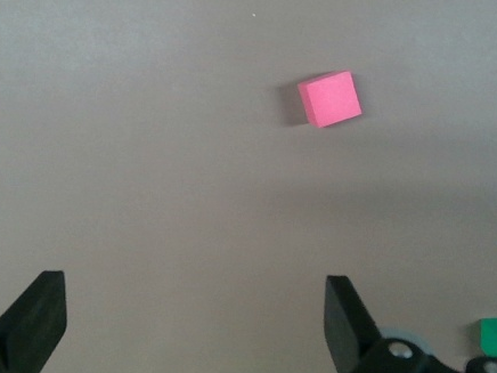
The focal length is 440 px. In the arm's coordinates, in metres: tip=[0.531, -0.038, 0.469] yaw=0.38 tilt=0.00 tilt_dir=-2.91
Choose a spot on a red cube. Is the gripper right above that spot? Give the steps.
Red cube: pixel (328, 98)
Where the gripper would land: (218, 147)
Gap right in the picture ≈ 0.146 m
Gap up in the picture ≈ 0.068 m
Picture right, in the arm's axes = (cos(yaw), sin(yaw)) = (cos(0.38), sin(0.38)) = (0.929, 0.371)
Picture up, in the arm's axes = (-sin(yaw), cos(yaw)) = (-0.371, 0.929)
Move = gap right × picture right + gap up × picture up = 0.146 × (0.929, 0.371) + 0.068 × (-0.371, 0.929) = (0.110, 0.117) m
New position = tip + move = (0.531, -0.038) + (0.110, 0.117) = (0.641, 0.079) m
Length of the move = √(0.110² + 0.117²) = 0.161 m
Lined up (within 0.02 m)? 0.161 ≥ 0.02, so no
